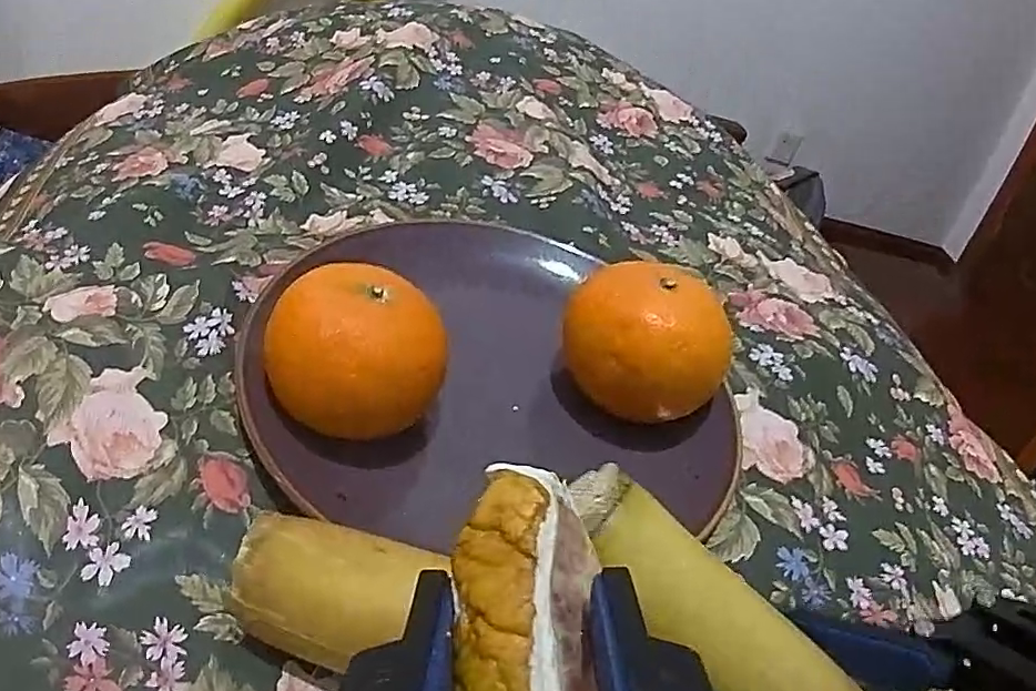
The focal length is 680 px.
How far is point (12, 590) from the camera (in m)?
0.15
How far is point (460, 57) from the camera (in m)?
0.52
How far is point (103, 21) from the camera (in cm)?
105.4
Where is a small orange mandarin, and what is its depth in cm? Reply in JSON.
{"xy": [351, 341], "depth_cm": 20.4}
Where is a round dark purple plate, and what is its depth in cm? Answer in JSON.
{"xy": [499, 285], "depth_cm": 30.8}
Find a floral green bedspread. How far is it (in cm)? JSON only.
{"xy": [0, 486], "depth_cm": 16.5}
